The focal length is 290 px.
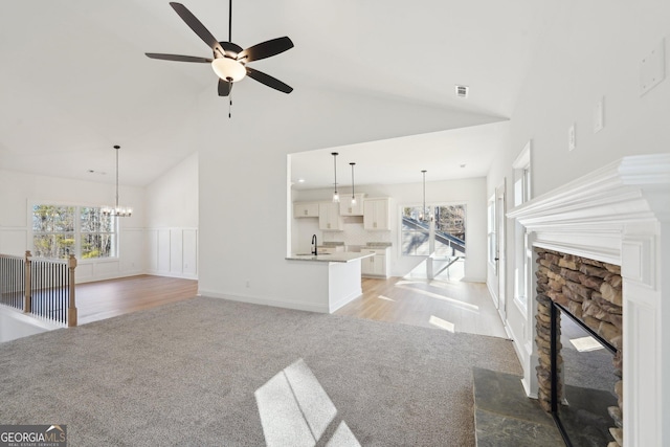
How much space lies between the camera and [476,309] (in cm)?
466

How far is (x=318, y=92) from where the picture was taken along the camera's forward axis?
14.8ft

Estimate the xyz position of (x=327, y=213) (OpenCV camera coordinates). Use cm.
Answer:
(-23, -31, 859)

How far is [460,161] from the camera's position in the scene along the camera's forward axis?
5.50 m

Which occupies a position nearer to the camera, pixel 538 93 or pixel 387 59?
pixel 538 93

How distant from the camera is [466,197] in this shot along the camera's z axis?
7234mm

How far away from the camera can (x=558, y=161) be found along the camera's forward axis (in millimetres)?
1807

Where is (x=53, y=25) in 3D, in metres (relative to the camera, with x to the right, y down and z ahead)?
(-3.67, -2.58, 3.82)

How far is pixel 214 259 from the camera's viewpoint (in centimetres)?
547

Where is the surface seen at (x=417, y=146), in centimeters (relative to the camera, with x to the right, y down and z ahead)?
(125, -118, 445)

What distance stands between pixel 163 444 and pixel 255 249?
341 cm

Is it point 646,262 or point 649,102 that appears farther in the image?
point 649,102

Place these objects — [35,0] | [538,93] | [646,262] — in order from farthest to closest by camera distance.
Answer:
[35,0] > [538,93] > [646,262]

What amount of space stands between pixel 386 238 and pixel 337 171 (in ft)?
8.83

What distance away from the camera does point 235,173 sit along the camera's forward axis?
17.4 ft

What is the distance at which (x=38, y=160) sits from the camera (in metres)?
6.36

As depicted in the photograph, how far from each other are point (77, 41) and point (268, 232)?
3.74 m

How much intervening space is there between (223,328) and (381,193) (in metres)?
5.65

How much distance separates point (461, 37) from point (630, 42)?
4.62ft

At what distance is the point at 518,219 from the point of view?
2049 millimetres

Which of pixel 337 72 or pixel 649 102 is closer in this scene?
pixel 649 102

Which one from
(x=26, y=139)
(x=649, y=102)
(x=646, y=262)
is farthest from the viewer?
(x=26, y=139)

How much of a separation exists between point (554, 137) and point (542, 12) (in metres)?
0.81
